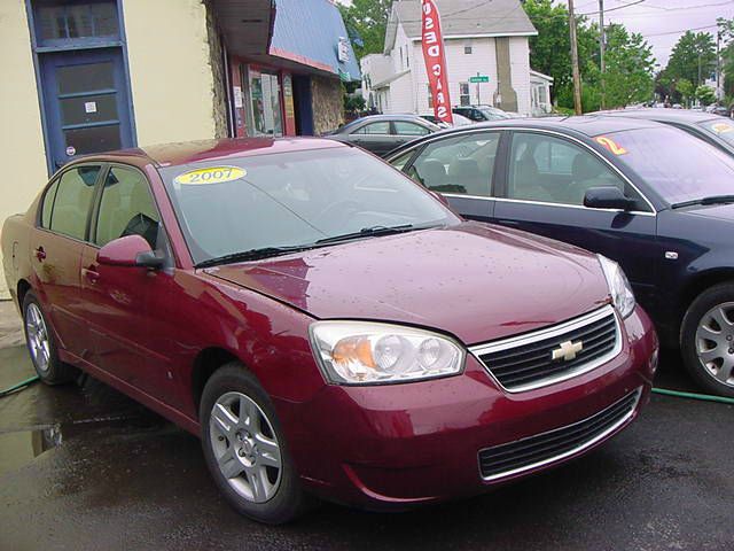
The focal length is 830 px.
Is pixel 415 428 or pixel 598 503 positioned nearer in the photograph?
pixel 415 428

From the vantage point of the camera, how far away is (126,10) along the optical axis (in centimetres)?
870

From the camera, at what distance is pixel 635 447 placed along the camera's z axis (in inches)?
160

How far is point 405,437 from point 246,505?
97cm

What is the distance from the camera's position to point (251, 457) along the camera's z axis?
3500 mm

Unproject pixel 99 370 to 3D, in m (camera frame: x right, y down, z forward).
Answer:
(-1.55, 0.55, 4.77)

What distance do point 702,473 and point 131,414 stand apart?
3297 mm

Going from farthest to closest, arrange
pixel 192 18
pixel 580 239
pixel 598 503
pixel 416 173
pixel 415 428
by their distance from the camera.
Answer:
1. pixel 192 18
2. pixel 416 173
3. pixel 580 239
4. pixel 598 503
5. pixel 415 428

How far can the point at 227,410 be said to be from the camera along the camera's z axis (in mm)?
3572

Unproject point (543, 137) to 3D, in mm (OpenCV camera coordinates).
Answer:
(1229, -965, 5770)

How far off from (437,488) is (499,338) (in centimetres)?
60

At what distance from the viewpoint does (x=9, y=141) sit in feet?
28.9

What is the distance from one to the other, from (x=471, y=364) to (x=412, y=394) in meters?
0.26

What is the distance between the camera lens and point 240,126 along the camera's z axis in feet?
43.4

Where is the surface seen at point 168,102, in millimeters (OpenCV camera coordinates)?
(-2142, -1858, 8898)

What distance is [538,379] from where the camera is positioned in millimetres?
3172

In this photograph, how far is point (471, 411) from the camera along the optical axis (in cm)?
299

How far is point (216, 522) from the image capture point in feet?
11.8

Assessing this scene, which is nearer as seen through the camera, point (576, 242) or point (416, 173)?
point (576, 242)

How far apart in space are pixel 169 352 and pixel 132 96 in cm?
571

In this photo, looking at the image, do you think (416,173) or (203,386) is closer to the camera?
(203,386)

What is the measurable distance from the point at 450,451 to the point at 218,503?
1336 millimetres

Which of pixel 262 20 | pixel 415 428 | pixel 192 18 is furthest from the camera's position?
pixel 262 20
